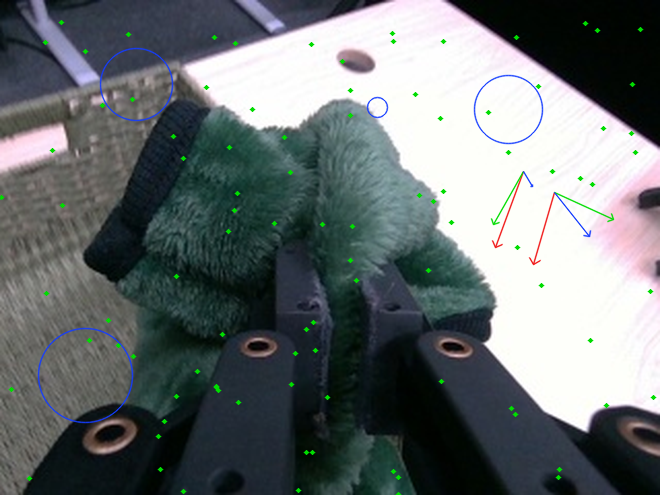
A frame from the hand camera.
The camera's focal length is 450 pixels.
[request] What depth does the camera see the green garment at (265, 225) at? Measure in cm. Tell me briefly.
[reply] Maybe 11.3 cm.
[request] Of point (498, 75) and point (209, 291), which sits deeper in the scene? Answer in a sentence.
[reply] Point (498, 75) is the more distant one.
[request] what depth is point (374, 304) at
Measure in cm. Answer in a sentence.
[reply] I'd estimate 8.1 cm.
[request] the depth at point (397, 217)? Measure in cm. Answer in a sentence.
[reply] It's 10.1 cm away.
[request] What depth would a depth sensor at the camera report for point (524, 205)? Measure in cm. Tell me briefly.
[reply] Somewhere near 50.5 cm.
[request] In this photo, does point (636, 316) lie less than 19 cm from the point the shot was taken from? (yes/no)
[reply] no
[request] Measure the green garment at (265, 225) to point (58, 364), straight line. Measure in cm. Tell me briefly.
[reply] 26.3 cm
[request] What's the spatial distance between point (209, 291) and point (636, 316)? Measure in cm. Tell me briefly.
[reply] Straight line: 46.8 cm.
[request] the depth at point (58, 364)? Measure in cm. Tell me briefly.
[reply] 29.3 cm or so.
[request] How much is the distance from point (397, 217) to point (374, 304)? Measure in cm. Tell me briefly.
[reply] Close to 2.6 cm.
